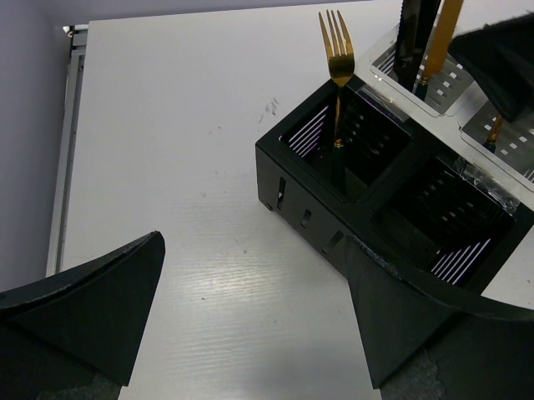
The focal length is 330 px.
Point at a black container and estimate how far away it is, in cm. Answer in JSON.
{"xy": [409, 202], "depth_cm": 31.8}
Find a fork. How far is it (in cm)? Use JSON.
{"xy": [340, 52], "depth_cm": 25.5}
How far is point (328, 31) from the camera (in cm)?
25.7
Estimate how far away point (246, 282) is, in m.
0.346
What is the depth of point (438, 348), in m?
0.070
